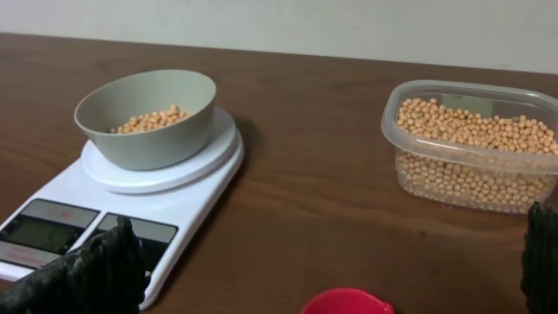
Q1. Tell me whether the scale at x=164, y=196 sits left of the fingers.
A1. yes

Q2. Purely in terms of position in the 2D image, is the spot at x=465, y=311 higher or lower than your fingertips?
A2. The spot at x=465, y=311 is lower in the 2D image.

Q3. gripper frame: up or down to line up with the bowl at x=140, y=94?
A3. In gripper coordinates, the vertical direction toward the bowl at x=140, y=94 is down.

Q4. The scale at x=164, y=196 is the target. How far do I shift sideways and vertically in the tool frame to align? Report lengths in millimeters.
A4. Shift 135 mm to the left and 125 mm down.

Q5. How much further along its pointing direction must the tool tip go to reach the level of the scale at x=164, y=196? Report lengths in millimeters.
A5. I'd say 195 mm.

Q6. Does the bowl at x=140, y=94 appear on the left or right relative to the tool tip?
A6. Left, I think.

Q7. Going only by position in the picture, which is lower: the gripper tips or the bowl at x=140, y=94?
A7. The gripper tips are lower in the picture.

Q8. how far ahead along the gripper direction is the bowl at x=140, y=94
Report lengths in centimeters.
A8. That'd be 29.2 cm.

